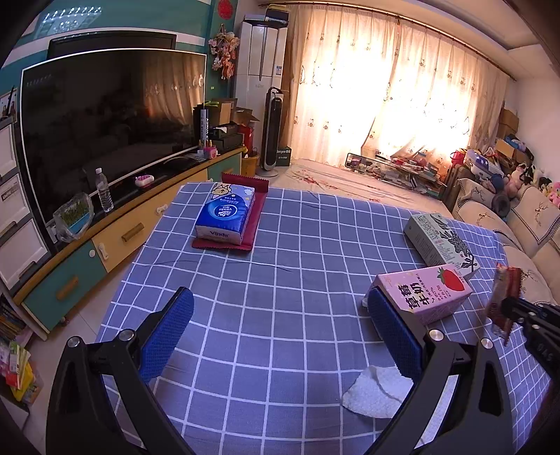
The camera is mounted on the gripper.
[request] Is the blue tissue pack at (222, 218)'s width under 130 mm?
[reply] Yes
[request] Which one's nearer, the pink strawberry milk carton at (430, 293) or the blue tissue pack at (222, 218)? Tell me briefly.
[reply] The pink strawberry milk carton.
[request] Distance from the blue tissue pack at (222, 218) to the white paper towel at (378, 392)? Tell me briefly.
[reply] Roughly 224 mm.
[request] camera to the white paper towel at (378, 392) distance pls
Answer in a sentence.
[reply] The camera is 115 mm from the white paper towel at (378, 392).
